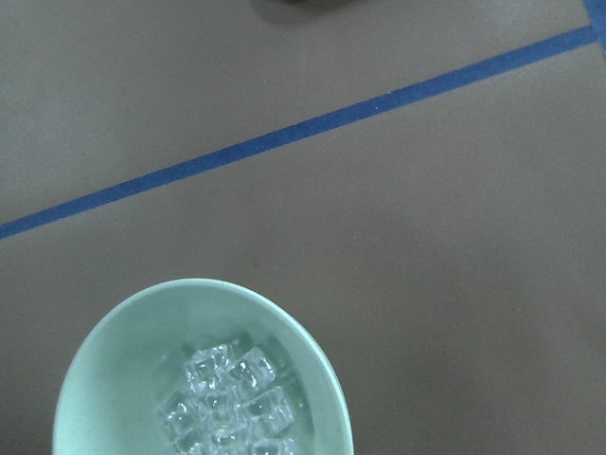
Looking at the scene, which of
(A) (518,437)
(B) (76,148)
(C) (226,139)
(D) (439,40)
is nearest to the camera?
(A) (518,437)

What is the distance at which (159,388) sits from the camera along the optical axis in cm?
23.1

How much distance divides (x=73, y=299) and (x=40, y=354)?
41mm

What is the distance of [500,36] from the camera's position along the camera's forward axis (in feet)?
0.74

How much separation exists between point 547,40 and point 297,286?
0.585 ft

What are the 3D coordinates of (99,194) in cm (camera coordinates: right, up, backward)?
(-13.0, 2.0, -27.9)

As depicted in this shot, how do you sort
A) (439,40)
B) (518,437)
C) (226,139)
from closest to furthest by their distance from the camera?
(518,437) → (439,40) → (226,139)

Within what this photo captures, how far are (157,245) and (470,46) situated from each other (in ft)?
0.68

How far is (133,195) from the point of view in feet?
0.89

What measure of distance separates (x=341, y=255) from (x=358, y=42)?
120 millimetres

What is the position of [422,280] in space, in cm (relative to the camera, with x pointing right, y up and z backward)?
(5.9, -2.7, -21.8)

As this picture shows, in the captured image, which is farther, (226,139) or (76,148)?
(76,148)

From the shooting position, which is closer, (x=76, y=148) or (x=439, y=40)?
(x=439, y=40)

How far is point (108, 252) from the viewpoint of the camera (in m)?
0.27

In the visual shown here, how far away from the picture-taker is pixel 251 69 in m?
0.26

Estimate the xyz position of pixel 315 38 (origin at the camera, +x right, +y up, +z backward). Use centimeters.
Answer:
(0.7, 10.9, -25.4)

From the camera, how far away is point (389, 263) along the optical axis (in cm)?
22.4

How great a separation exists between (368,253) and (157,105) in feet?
0.54

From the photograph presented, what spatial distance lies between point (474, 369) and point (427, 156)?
0.11 metres

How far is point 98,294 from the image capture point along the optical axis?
0.27 m

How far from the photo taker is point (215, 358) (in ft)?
0.76

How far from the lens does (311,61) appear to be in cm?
25.3

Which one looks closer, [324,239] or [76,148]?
[324,239]
